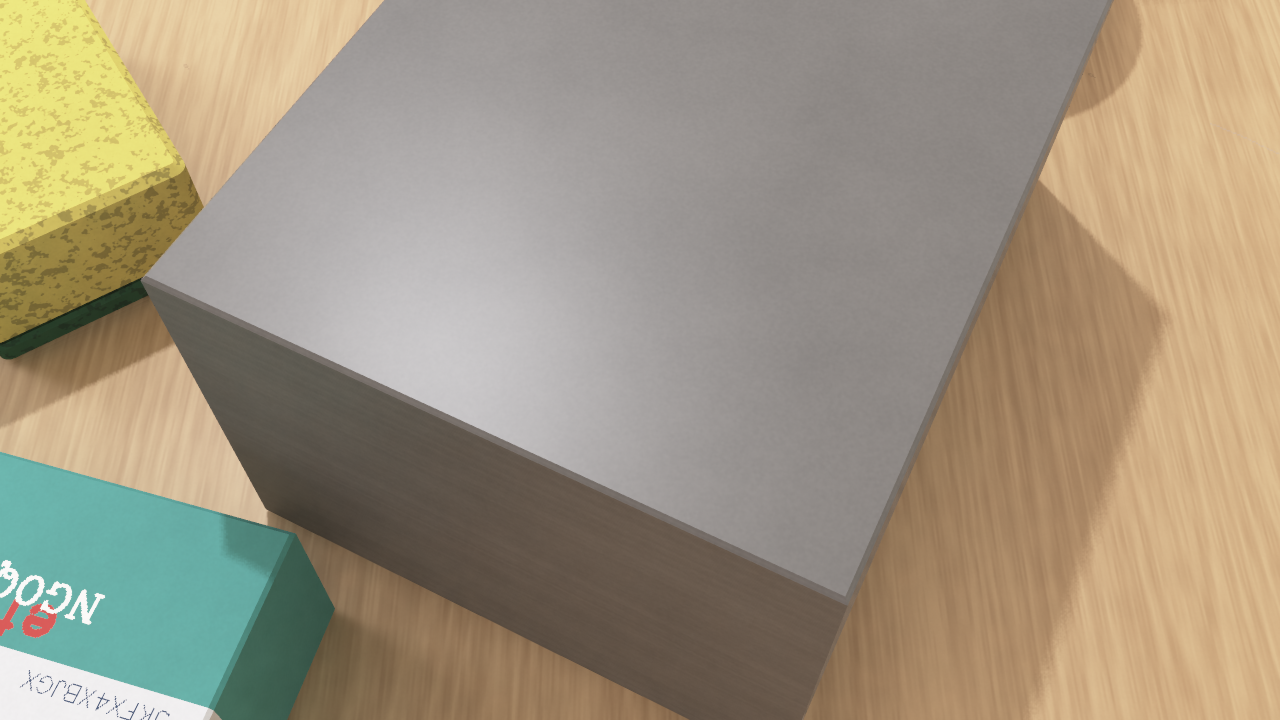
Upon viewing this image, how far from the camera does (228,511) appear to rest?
284mm

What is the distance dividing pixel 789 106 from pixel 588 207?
1.67 inches

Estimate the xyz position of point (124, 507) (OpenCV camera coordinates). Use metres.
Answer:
(-0.096, 0.028, 0.240)

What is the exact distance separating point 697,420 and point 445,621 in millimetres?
101

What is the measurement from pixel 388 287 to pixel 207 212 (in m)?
0.035

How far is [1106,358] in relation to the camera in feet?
1.008

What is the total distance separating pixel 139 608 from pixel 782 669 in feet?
0.375

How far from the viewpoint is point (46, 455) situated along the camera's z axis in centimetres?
29.1

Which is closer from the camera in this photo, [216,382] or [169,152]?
[216,382]

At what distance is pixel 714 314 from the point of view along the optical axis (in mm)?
206

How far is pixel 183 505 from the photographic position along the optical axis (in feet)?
0.789

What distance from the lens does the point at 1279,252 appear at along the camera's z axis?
325mm

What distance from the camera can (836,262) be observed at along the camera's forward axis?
0.696 ft

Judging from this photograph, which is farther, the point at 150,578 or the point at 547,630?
the point at 547,630

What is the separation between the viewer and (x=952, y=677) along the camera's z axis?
266 millimetres

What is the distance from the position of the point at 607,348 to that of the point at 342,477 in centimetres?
6.8

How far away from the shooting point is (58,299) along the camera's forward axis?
29.7cm

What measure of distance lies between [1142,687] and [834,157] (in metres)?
0.131

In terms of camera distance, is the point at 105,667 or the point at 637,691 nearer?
the point at 105,667

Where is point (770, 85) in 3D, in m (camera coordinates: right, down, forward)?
(0.024, -0.050, 0.233)

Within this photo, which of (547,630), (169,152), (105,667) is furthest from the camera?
(169,152)

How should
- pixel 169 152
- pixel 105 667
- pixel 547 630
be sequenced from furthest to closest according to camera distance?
pixel 169 152 > pixel 547 630 > pixel 105 667

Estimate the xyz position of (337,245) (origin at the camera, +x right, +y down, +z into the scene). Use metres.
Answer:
(-0.050, -0.019, 0.213)
